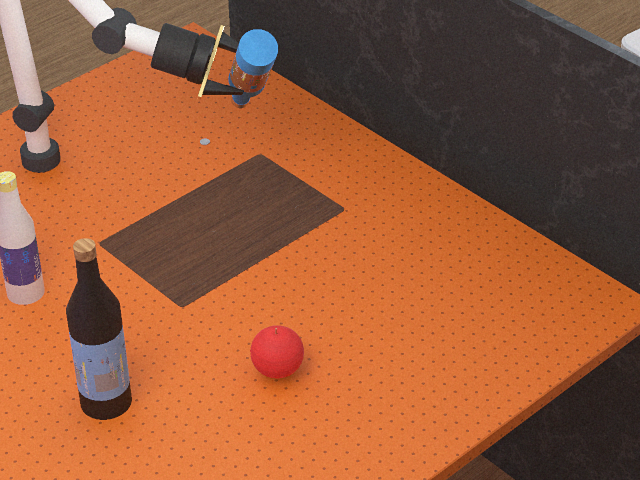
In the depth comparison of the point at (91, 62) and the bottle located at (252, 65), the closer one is the bottle located at (252, 65).
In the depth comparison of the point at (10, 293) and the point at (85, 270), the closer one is the point at (85, 270).
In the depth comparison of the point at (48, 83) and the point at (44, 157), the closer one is the point at (44, 157).
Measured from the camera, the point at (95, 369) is 2.2 m away.
